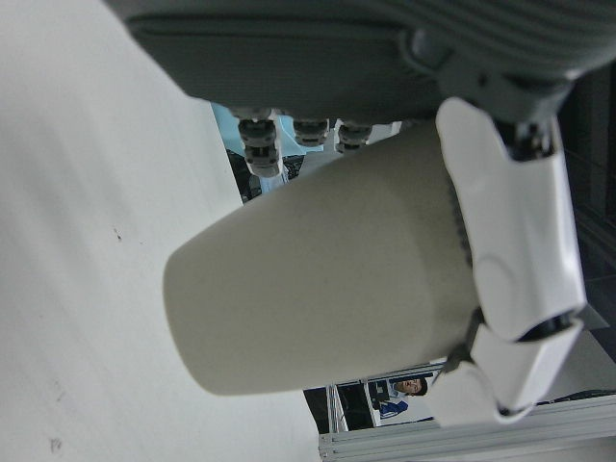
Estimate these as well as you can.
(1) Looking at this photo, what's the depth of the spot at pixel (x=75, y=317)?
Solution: 26.0 cm
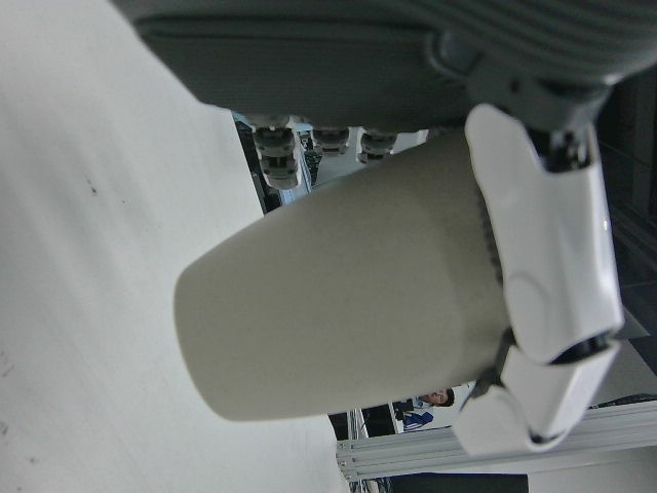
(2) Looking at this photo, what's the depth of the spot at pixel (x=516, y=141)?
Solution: 7.4 cm
